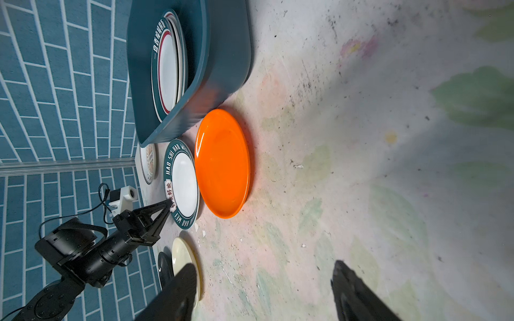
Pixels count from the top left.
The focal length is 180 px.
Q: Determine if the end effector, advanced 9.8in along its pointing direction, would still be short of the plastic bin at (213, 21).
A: No
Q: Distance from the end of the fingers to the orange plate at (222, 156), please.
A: Around 21.0cm
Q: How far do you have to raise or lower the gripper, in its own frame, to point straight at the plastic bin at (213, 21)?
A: 12.5cm up
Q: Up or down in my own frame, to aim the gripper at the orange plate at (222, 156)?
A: Down
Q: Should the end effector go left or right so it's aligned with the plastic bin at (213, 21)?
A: Left
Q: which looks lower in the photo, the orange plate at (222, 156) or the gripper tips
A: The gripper tips
